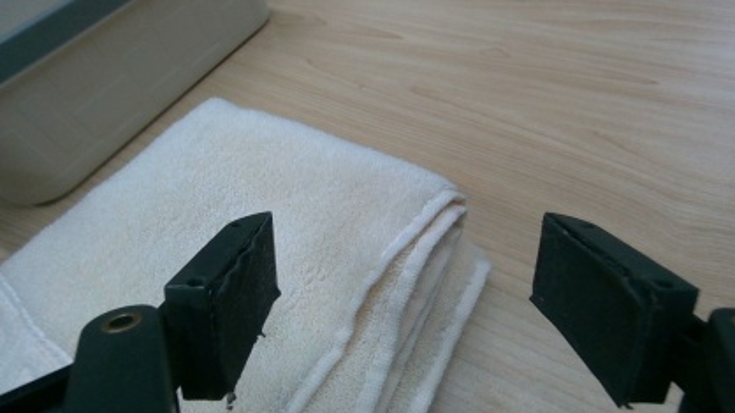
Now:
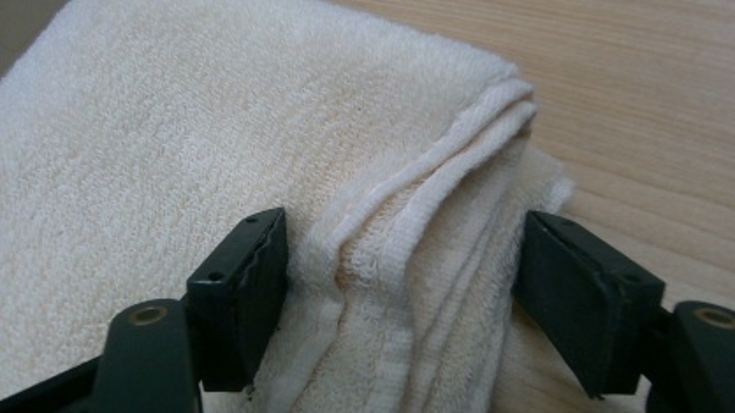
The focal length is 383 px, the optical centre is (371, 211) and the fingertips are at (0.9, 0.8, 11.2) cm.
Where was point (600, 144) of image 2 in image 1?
[511, 240]
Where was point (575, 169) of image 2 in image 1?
[493, 255]
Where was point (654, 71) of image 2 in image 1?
[547, 195]
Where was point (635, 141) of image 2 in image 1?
[532, 240]
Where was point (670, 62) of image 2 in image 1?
[557, 190]
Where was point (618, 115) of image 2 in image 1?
[523, 222]
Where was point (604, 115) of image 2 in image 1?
[514, 221]
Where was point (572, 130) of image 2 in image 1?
[494, 230]
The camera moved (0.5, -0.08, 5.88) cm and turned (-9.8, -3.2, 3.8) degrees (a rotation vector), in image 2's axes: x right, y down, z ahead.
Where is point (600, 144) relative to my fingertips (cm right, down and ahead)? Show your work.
In image 1: (511, 240)
Lens distortion: small
Corrected for the turn = (511, 240) rotated by (9.8, 3.2, -3.8) degrees = (536, 164)
Parallax in x = 536 - 600 = -64 px
Pixels from centre = 536 - 371 = 165 px
Depth = (focal length * move right - pixels from centre * move ahead) / parallax = (383 * 0.5 - 165 * 5.88) / (-64) = (191.5 - 970.2) / (-64) = -778.7 / (-64) = 12.2 cm
Right of the camera = (x - centre x) * depth / focal length = (600 - 371) * 12.2 / 383 = 7.3 cm
Down from the camera = (y - centre y) * depth / focal length = (144 - 211) * 12.2 / 383 = -2.1 cm
From the fingertips = (right, down, depth) - fingertips = (7.3, -2.1, 12.2) - (0.9, 0.8, 11.2) = (6.4, -2.9, 1.0) cm
Would the fingertips close on that exact spot? no
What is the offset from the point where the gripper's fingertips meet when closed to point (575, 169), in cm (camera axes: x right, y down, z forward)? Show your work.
In image 1: (493, 255)
Lens distortion: small
Corrected for the turn = (493, 255) rotated by (9.8, 3.2, -3.8) degrees = (517, 180)
Parallax in x = 517 - 575 = -58 px
Pixels from centre = 517 - 371 = 146 px
Depth = (focal length * move right - pixels from centre * move ahead) / parallax = (383 * 0.5 - 146 * 5.88) / (-58) = (191.5 - 858.48) / (-58) = -666.98 / (-58) = 11.5 cm
Right of the camera = (x - centre x) * depth / focal length = (575 - 371) * 11.5 / 383 = 6.1 cm
Down from the camera = (y - centre y) * depth / focal length = (169 - 211) * 11.5 / 383 = -1.3 cm
From the fingertips = (right, down, depth) - fingertips = (6.1, -1.3, 11.5) - (0.9, 0.8, 11.2) = (5.2, -2.1, 0.3) cm
Would the fingertips close on that exact spot? no
